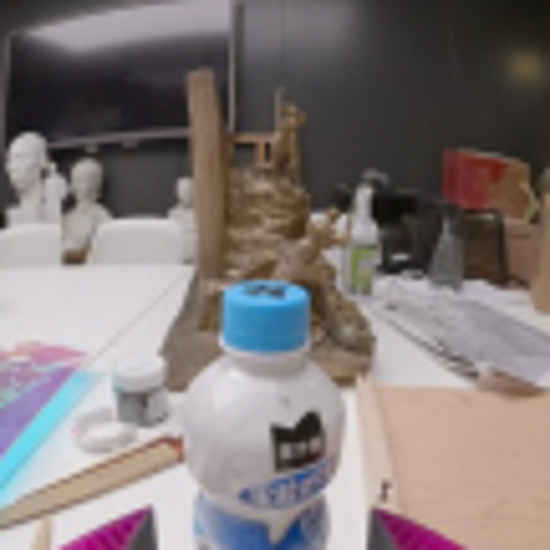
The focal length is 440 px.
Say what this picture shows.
The picture shows a white bottle with a blue cap on a cluttered table, with a brown sculpture behind it and white busts in the background.

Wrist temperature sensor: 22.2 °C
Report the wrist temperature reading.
The wrist temperature sensor reads 22.2 °C.

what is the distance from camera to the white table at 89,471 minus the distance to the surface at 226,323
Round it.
~18 cm

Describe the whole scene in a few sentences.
A white plastic bottle with a blue cap stands in the foreground on a white table, in front of a brownish sculpture with a tall upright post. Papers, a small jar, a spray bottle and other items are spread around the table. White busts and a large dark screen are visible in the background.

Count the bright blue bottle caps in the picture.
There is one bright blue bottle cap.

